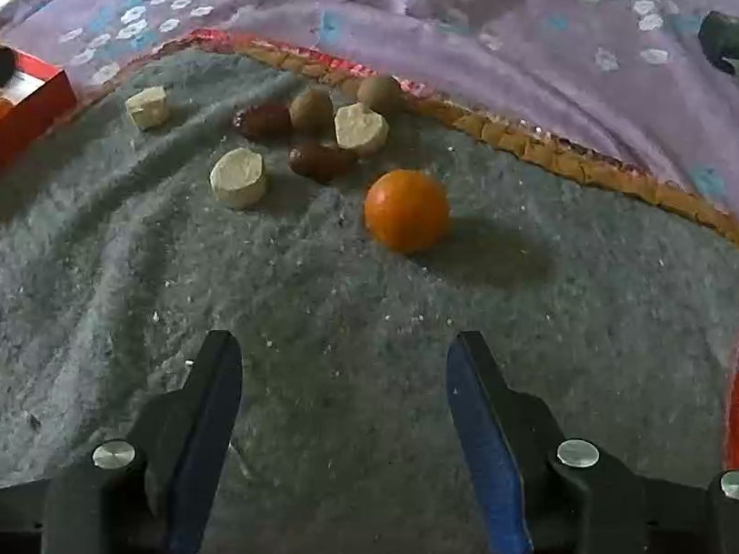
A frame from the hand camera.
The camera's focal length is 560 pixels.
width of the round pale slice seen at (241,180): 1.0 in
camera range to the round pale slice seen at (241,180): 10.2 in
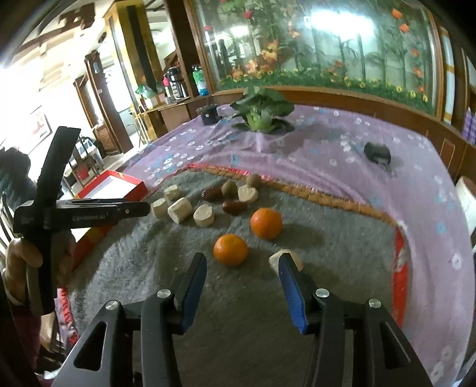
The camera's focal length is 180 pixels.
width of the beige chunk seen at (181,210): 1.4 in
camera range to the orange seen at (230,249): 6.8 in
